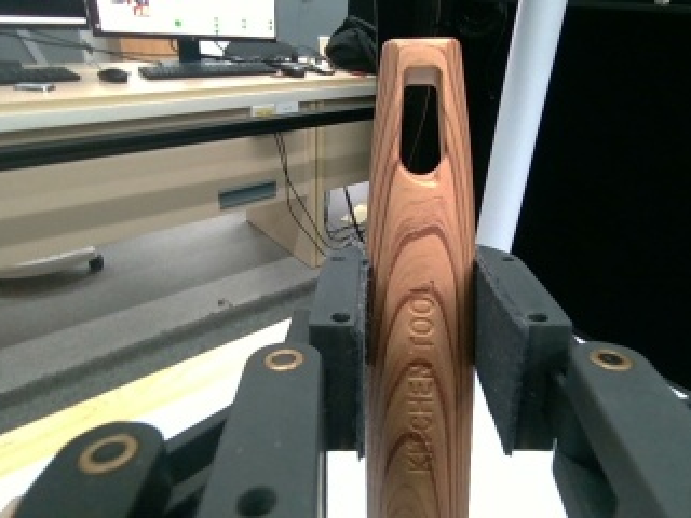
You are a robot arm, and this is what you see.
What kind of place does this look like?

An office or lab

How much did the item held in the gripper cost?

Can't tell from the photo

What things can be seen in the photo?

There is a wood-grain kitchen tool handle between black gripper jaws, a white pole, and a desk with monitors, keyboards and a mouse.

Estimate the distance between the camera and the wooden handle at x=422, y=281.

About 3.7 inches

What's the depth of the spot at pixel x=119, y=372 in this frame?

About 52.3 inches

